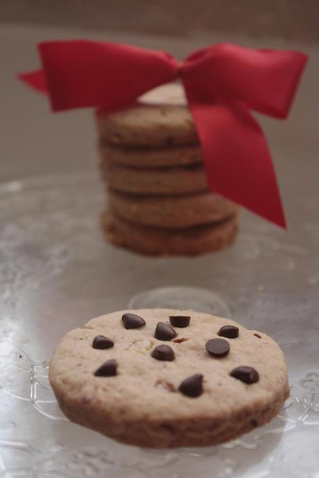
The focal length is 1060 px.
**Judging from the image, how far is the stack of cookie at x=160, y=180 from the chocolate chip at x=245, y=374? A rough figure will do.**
0.12 m

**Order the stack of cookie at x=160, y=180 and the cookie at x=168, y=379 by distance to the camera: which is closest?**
the cookie

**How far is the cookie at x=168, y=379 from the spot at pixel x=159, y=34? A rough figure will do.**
0.28 m

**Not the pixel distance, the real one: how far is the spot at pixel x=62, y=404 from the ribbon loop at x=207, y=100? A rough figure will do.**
0.15 m

